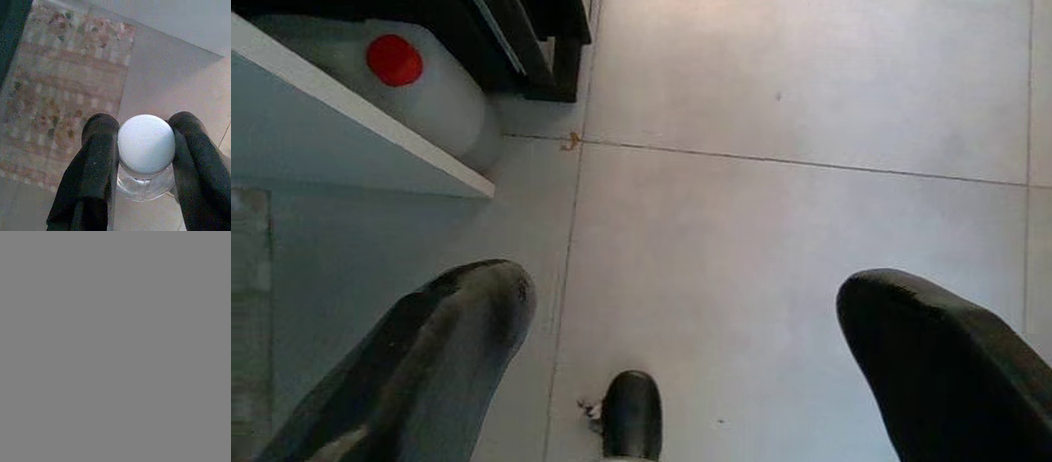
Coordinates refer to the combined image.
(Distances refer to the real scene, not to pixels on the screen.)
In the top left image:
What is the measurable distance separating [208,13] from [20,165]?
2.548 feet

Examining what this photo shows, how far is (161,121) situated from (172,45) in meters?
0.626

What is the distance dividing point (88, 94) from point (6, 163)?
0.412 metres

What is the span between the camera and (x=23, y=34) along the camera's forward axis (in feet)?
2.353

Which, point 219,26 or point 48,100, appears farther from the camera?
point 48,100

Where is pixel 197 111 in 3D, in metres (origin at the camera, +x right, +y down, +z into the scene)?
(0.275, -0.015, 0.640)

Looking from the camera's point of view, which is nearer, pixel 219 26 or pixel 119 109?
pixel 219 26

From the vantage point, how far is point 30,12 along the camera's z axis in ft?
2.320

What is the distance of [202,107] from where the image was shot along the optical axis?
2.090 ft

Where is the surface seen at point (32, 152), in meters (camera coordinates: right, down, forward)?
(-0.305, 0.136, 0.749)

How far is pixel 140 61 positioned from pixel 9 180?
2.160 feet

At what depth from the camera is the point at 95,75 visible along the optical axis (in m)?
0.691

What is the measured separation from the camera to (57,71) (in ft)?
2.328

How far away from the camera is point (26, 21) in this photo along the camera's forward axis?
2.329 feet

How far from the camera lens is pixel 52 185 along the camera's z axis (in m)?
0.752

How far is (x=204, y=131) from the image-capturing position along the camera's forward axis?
0.264 feet

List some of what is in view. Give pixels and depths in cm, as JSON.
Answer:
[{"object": "round white cap", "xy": [146, 143], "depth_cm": 8.2}, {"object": "patterned floor mat", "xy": [61, 91], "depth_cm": 71.3}]

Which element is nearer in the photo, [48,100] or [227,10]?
[227,10]
